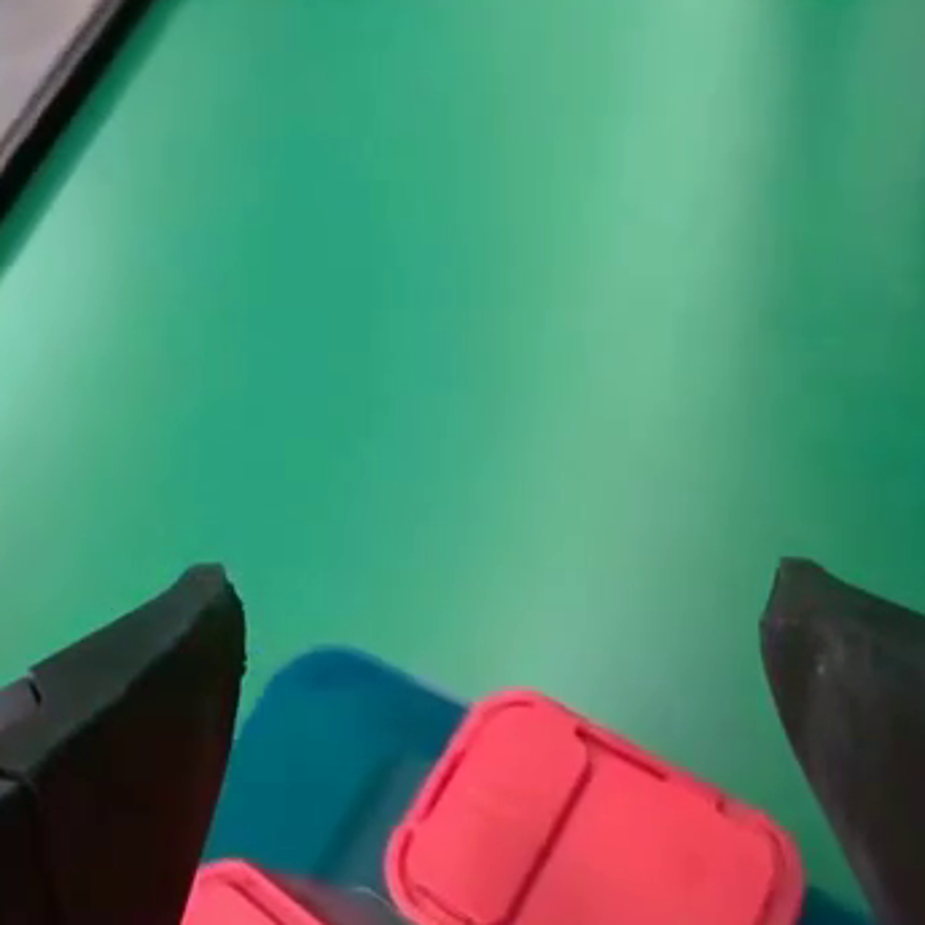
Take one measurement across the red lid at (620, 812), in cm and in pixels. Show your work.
Real span ≈ 6.2 cm
Edge pixels: (410, 812), (754, 812)
Apparent span = 754 − 410 = 344 px
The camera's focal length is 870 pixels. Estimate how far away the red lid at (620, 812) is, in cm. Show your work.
Depth = focal length × real span ÷ apparent span = 870 × 6.2 ÷ 344 = 15.7 cm
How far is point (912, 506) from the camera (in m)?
0.259
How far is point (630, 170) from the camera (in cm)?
35.8
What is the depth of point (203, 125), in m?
0.461
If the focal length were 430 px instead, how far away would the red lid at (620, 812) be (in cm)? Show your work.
Depth = focal length × real span ÷ apparent span = 430 × 6.2 ÷ 344 = 7.8 cm
